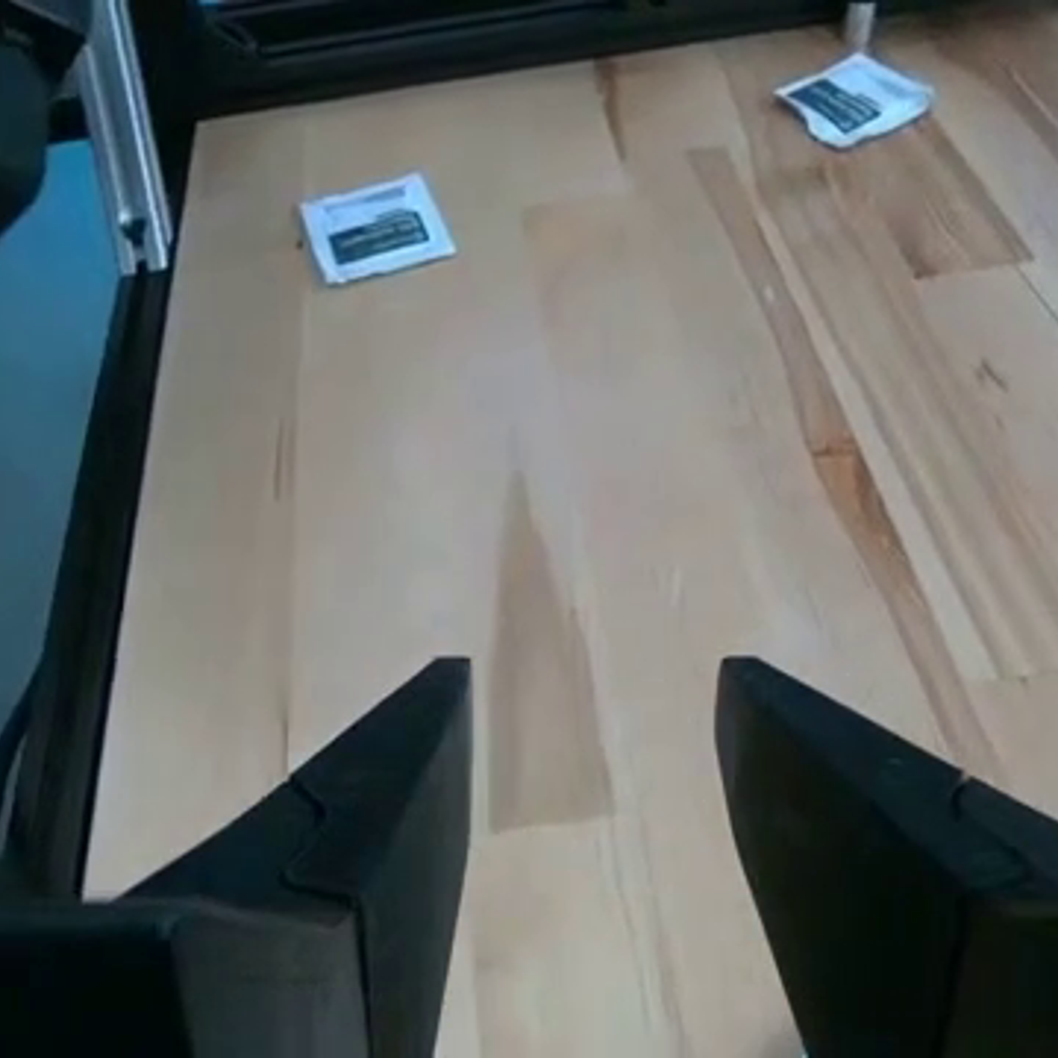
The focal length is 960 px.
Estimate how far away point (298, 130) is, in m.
0.421
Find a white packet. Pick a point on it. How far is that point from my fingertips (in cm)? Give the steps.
Where the fingertips would meet: pixel (609, 692), depth ≈ 10.9 cm
White packet: pixel (371, 230), depth ≈ 37.2 cm
Forward = object depth - fingertip depth = 37.2 - 10.9 = 26.3 cm
Right of the fingertips ≈ -6.7 cm
Down from the fingertips ≈ -13.5 cm
Total distance = √(forward² + right² + down²) = √(26.3² + (-6.7)² + (-13.5)²) = 30.3 cm
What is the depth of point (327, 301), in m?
0.351
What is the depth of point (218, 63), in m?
0.420
